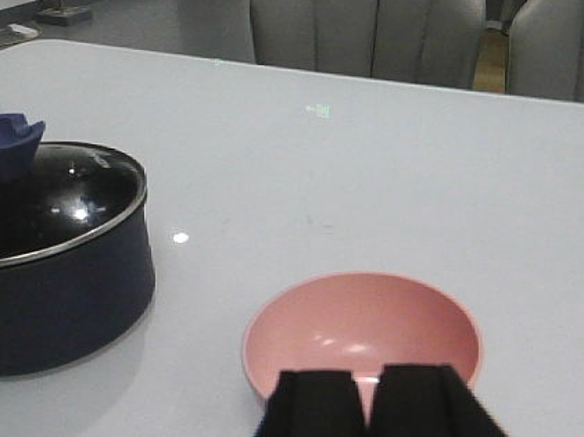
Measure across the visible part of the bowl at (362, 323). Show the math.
Actual span ~ 13.2 cm
Edge pixels: (252, 321), (479, 366)
Span in the image = sqrt((479 - 252)**2 + (366 - 321)**2) = 231 px
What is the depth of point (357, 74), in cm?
146.2
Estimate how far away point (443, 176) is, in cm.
68.8
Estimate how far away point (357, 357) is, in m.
0.432
